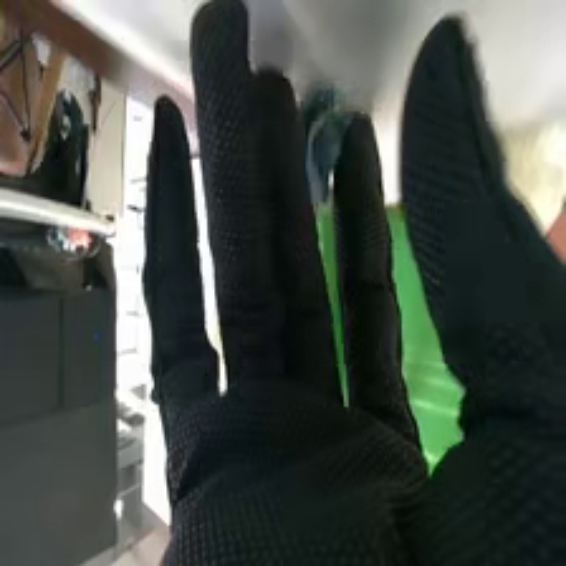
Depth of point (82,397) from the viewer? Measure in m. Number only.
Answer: 0.733
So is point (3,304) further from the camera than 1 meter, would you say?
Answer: no
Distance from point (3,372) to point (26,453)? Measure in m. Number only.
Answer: 0.114
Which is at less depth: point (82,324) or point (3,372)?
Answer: point (3,372)
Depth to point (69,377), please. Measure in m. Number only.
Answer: 0.711
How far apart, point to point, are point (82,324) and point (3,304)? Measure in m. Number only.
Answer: 0.153
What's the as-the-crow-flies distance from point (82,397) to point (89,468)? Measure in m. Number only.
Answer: 0.108
